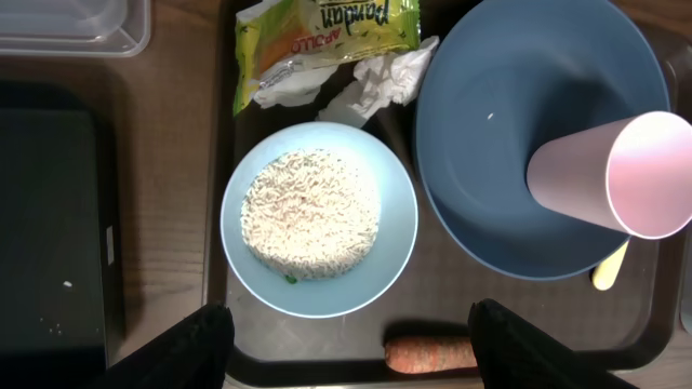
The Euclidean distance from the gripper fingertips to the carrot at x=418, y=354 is 193 mm.
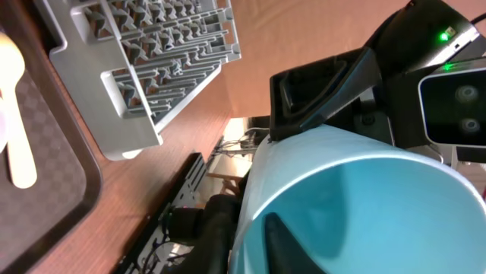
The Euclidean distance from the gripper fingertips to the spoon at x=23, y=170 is 286 mm.
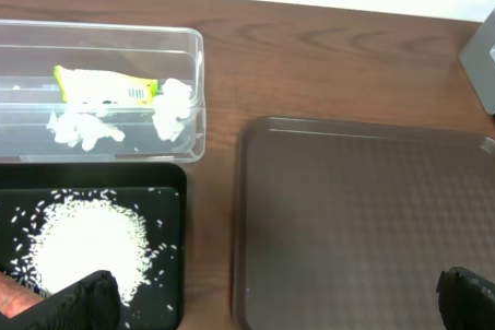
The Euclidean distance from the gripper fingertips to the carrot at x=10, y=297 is 347 mm.
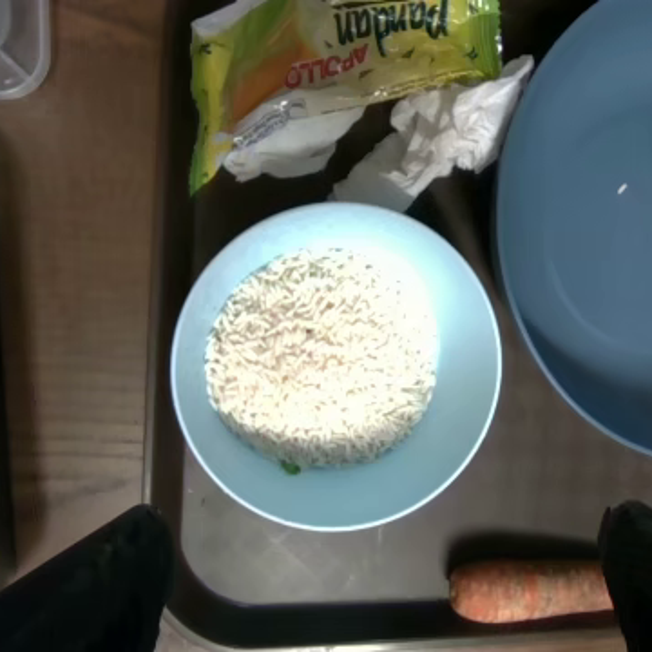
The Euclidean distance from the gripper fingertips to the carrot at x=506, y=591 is 193 mm.
